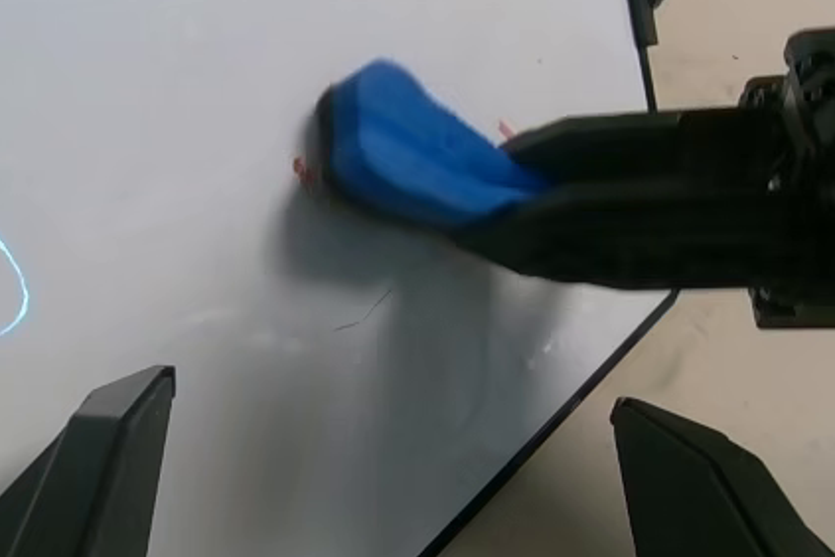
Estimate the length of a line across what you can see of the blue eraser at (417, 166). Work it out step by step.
Physical size ≈ 4.6 cm
Edges: (326, 95), (483, 218)
Apparent size = √((483 - 326)² + (218 - 95)²) = 199 px
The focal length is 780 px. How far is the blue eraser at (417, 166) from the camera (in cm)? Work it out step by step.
Depth = focal length × physical size / apparent size = 780 × 4.6 / 199 = 18.0 cm
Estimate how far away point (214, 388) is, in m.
0.162
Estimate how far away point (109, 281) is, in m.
0.144
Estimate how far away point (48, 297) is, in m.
0.136
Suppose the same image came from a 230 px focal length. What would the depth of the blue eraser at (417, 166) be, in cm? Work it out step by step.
Depth = focal length × physical size / apparent size = 230 × 4.6 / 199 = 5.3 cm
